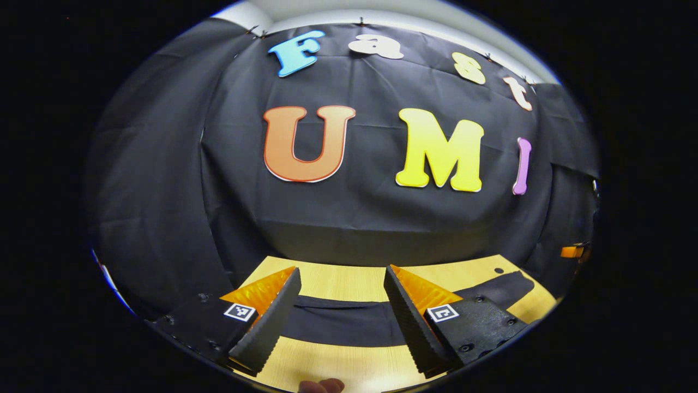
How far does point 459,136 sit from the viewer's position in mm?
443

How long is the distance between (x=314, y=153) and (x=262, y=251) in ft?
1.480

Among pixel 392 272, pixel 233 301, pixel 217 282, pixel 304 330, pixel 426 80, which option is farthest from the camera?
pixel 217 282

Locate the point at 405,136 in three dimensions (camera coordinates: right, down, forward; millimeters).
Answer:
(168, -214, 455)

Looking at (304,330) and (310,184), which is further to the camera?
(310,184)

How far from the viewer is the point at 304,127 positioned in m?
0.475

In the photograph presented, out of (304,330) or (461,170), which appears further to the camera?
(461,170)

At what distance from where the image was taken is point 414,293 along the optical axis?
0.305 feet

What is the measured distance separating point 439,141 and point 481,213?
0.346 metres

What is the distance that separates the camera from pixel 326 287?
458 millimetres

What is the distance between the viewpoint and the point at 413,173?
47.6 centimetres

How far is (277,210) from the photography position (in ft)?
1.695

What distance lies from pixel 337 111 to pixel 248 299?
1.756 ft

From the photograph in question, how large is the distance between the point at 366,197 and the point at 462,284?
499 millimetres

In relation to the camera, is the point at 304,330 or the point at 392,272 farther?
the point at 304,330

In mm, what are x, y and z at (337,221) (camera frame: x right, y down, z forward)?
(-33, 70, 520)

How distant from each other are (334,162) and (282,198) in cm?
20.2

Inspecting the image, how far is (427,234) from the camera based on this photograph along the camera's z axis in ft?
1.748

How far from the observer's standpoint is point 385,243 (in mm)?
542

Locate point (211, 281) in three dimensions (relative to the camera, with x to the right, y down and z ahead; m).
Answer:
(-0.555, 0.372, 0.472)

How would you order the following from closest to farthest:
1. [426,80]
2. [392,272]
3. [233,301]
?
[233,301]
[392,272]
[426,80]

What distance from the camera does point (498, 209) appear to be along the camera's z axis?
0.520m

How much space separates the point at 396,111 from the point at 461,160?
269mm
